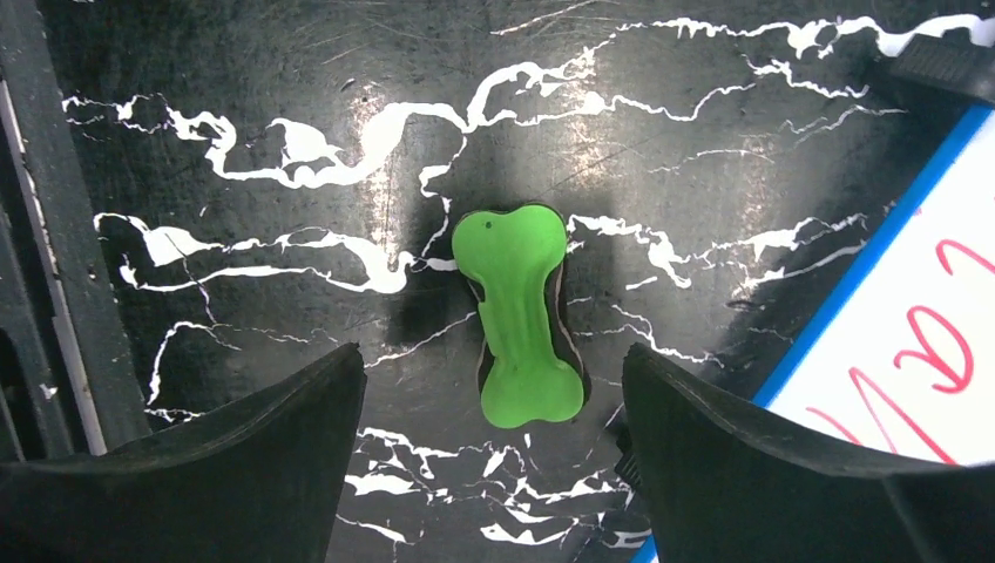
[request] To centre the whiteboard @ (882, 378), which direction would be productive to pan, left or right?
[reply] Right
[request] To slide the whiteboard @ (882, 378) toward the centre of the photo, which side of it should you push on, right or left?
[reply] Right
